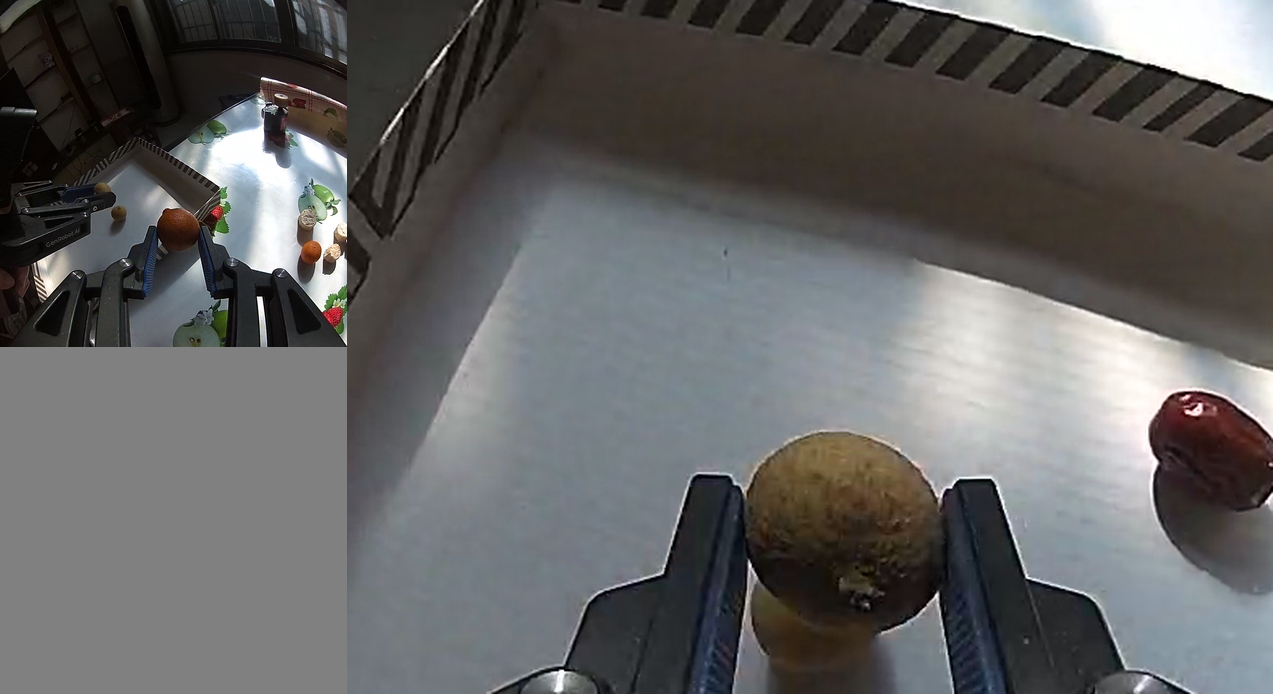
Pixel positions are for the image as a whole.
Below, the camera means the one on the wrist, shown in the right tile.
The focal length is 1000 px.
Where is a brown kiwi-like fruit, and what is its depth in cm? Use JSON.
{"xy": [846, 544], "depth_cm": 11.1}
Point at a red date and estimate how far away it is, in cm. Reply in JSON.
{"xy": [1214, 450], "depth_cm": 18.5}
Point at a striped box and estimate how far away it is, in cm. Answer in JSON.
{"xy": [979, 70], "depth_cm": 22.6}
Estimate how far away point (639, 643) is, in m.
0.089
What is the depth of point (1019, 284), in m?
0.225
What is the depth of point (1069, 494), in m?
0.201
